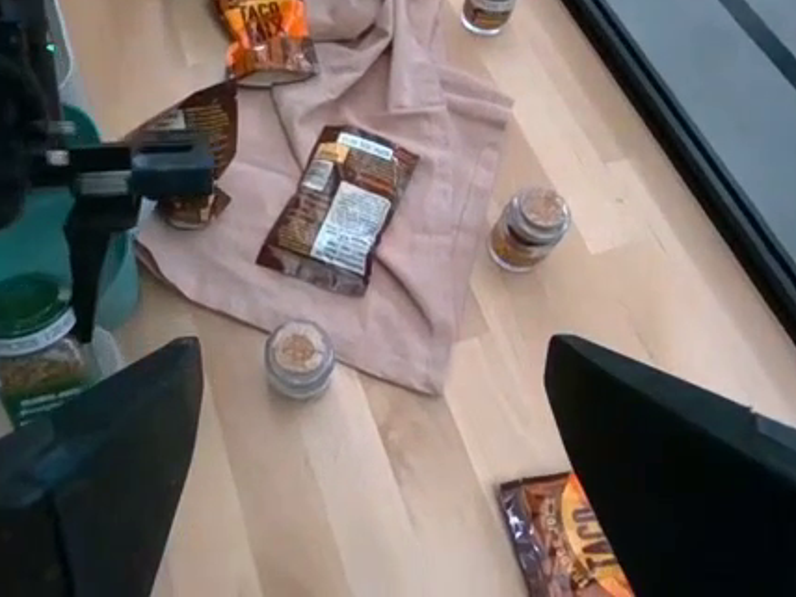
measured distance the green-lidded oregano jar at [43, 365] to the tan-lidded jar at [530, 227] (centimeters):
29.0
object length the tan-lidded jar at [530, 227] (centimeters):
6.3
deeper of the green-lidded oregano jar at [43, 365] and the tan-lidded jar at [530, 227]:
tan-lidded jar
the tan-lidded jar at [530, 227] width (real) (centimeters):
3.9
